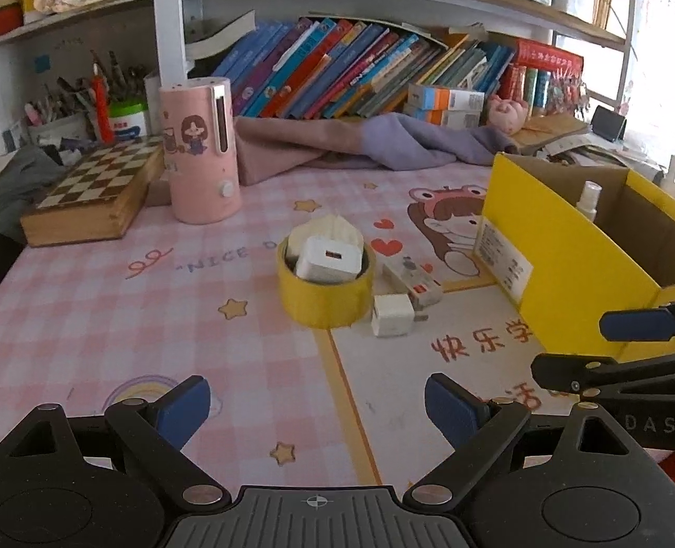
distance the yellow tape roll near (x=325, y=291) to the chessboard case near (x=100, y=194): 31 cm
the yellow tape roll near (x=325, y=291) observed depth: 29 cm
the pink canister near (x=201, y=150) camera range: 39 cm
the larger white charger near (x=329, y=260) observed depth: 29 cm
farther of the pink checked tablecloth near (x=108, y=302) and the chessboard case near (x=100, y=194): the chessboard case
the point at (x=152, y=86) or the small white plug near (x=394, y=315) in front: the small white plug near (x=394, y=315)
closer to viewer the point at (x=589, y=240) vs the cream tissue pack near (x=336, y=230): the point at (x=589, y=240)
